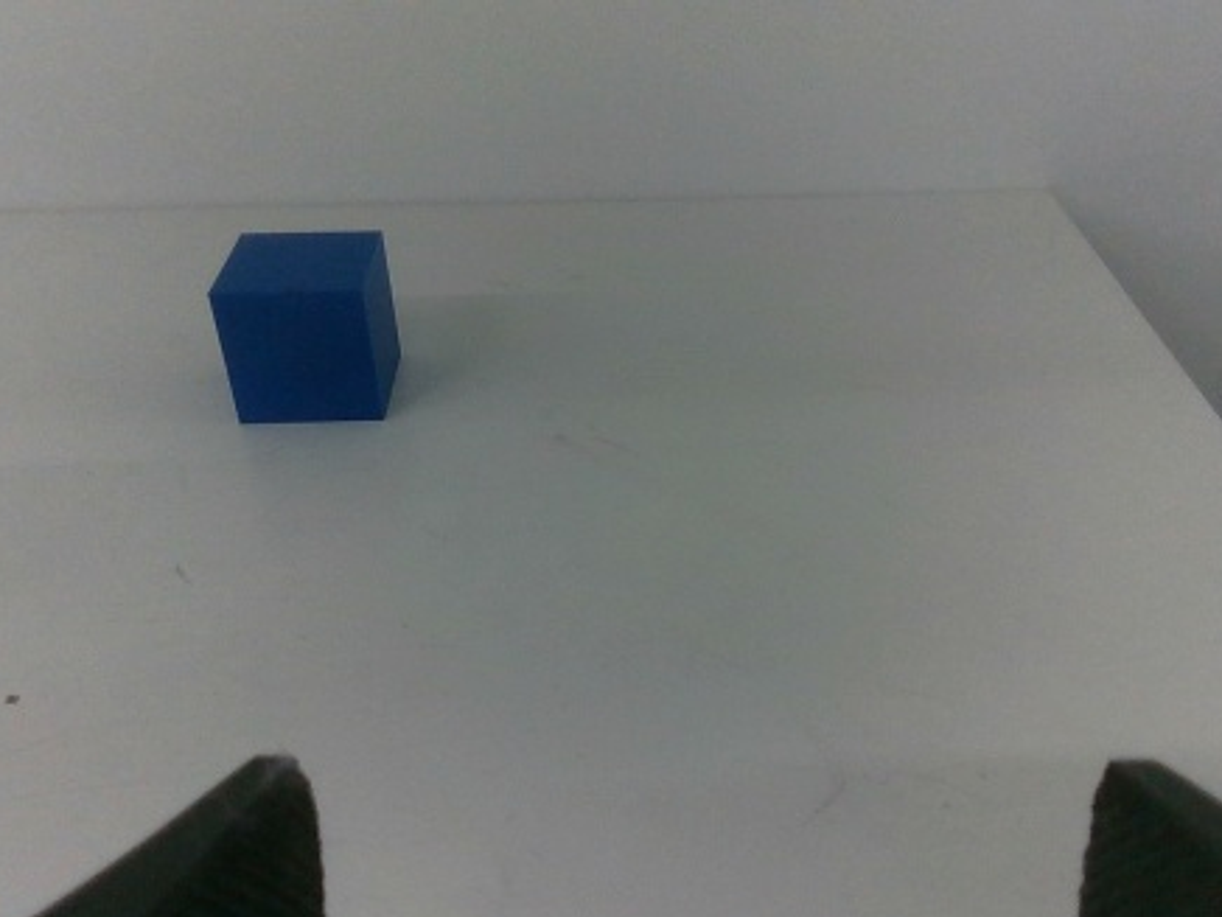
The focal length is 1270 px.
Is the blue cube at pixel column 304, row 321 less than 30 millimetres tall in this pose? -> nope
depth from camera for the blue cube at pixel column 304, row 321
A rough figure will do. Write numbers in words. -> four hundred thirty-two millimetres
